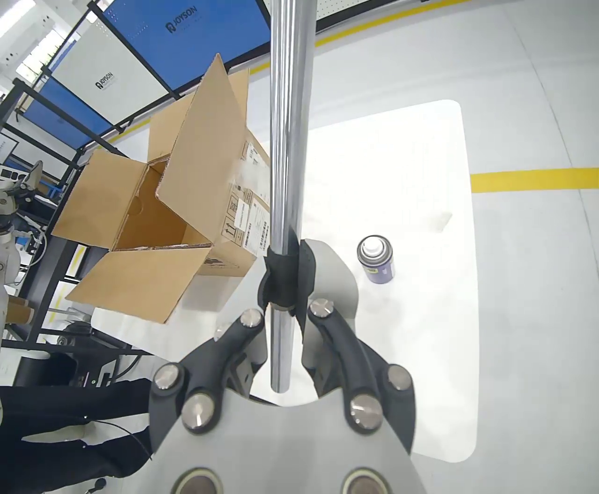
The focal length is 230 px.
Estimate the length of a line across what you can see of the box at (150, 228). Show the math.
True size ≈ 44.2 cm
Edge pixels: (74, 288), (259, 143)
Size in the image = √((259 - 74)² + (288 - 143)²) = 235 px
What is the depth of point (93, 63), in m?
2.14
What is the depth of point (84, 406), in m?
0.81
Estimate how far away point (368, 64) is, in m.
1.46
